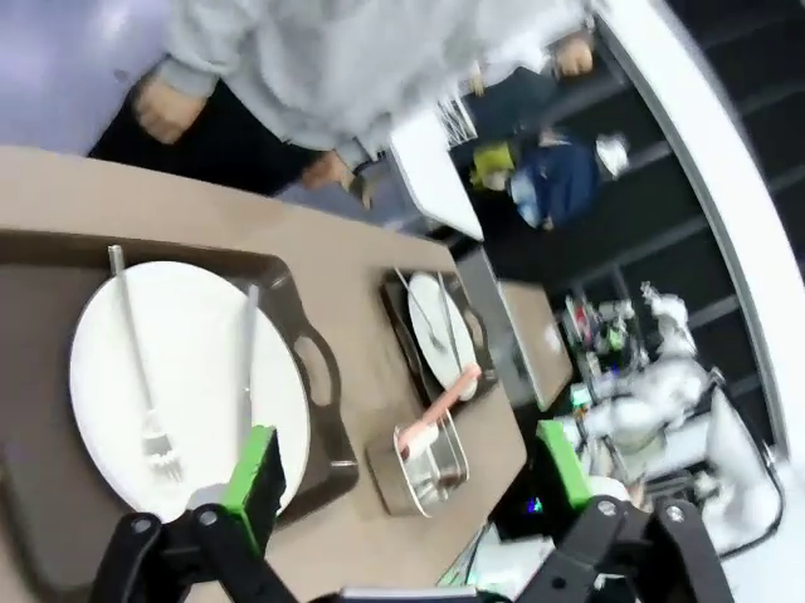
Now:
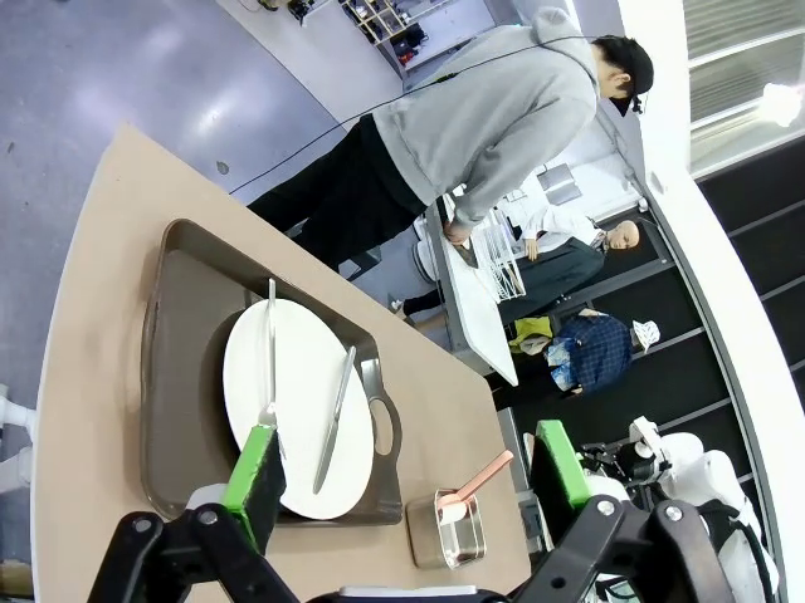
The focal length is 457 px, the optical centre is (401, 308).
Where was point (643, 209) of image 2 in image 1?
[591, 30]
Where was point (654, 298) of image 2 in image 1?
[616, 120]
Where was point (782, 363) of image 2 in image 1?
[759, 185]
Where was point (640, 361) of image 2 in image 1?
[610, 185]
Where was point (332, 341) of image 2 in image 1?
[221, 287]
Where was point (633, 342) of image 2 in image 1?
[599, 169]
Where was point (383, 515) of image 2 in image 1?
[337, 478]
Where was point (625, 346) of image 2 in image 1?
[592, 174]
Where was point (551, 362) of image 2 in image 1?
[516, 199]
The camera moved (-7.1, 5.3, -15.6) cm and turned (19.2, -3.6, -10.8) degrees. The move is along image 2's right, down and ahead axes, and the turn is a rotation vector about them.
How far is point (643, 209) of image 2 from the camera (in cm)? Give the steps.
Same point in image 1: (591, 30)
Lens distortion: too large to triangulate
Depth by eye ≈ 438.7 cm
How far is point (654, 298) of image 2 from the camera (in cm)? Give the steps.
Same point in image 1: (616, 120)
Lens distortion: too large to triangulate
Depth by eye ≈ 407.3 cm
